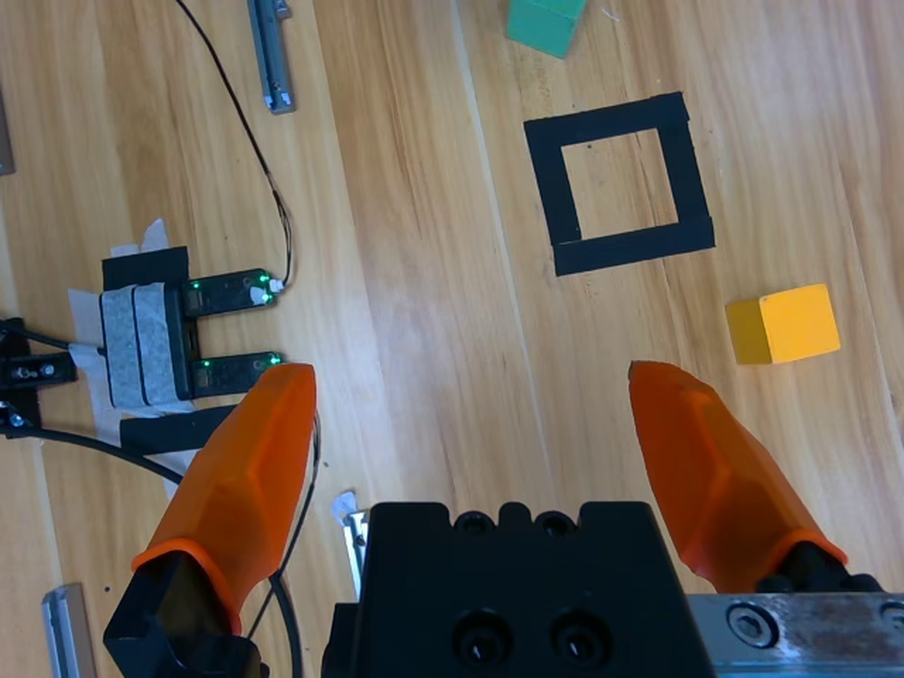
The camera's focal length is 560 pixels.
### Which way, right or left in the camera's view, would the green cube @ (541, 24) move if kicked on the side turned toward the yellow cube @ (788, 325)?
Left.

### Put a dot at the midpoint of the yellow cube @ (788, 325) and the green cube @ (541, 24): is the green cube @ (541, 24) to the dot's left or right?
Left.

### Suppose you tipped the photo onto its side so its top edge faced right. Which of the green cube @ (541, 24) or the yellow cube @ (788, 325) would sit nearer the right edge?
The green cube.

